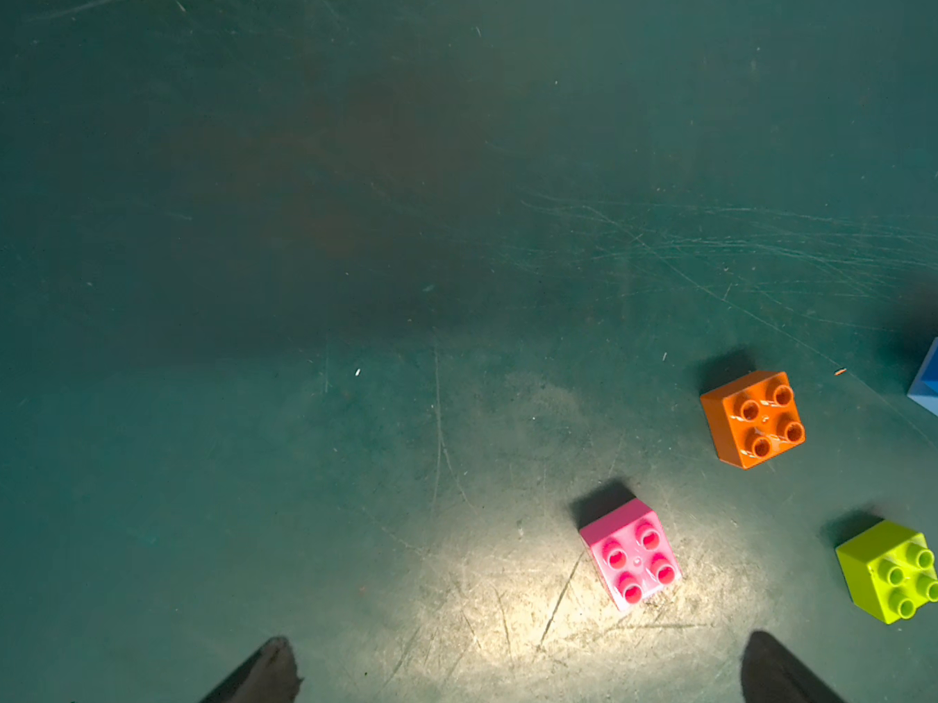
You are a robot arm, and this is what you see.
As the crow flies, the lime green brick at (884, 558) to the orange brick at (750, 410) is 3.9 in.
Edge to edge, the pink brick at (625, 538) spans 1.2 in.
The estimated depth of the orange brick at (750, 410) from the camera is 7.8 in.
Measured from the camera, the pink brick at (625, 538) is 7.7 in away.
